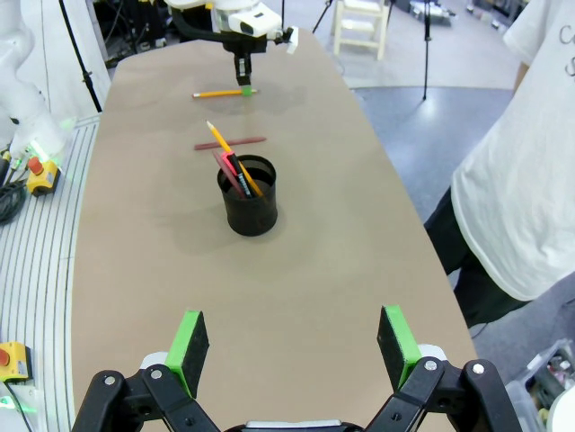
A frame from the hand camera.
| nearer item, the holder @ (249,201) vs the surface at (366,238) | The holder @ (249,201) |
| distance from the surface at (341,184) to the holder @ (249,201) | 20.1 cm |
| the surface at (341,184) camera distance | 56.8 cm |
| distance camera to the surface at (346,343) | 42.4 cm |
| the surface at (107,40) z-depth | 265.0 cm |
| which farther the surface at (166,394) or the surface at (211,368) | The surface at (211,368) |
